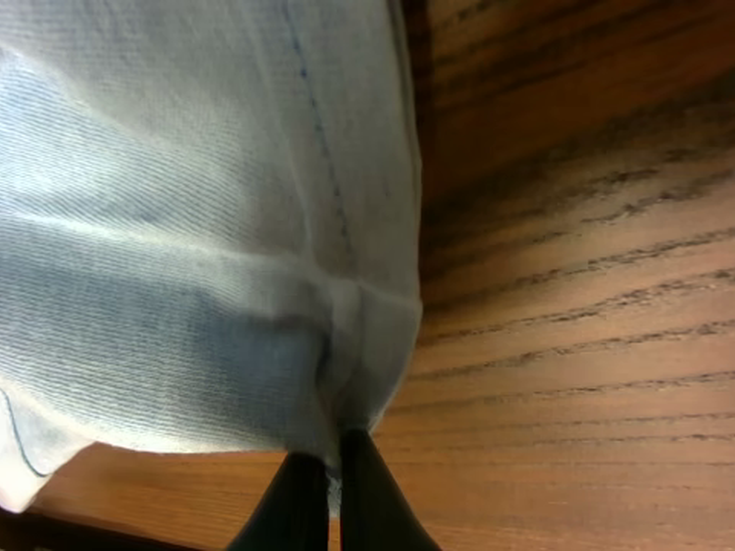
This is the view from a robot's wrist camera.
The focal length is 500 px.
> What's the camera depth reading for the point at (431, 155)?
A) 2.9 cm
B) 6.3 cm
B
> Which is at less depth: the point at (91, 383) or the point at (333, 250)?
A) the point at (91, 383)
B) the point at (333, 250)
B
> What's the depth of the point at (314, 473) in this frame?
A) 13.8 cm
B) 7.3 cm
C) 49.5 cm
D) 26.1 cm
B
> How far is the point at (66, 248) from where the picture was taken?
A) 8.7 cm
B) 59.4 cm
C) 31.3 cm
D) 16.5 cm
A
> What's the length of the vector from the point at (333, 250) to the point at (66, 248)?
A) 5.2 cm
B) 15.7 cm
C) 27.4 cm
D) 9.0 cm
A
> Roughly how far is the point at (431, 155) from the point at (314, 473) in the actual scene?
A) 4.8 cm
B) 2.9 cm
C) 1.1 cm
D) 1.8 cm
A
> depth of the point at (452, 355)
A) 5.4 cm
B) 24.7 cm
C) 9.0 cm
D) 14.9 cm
C
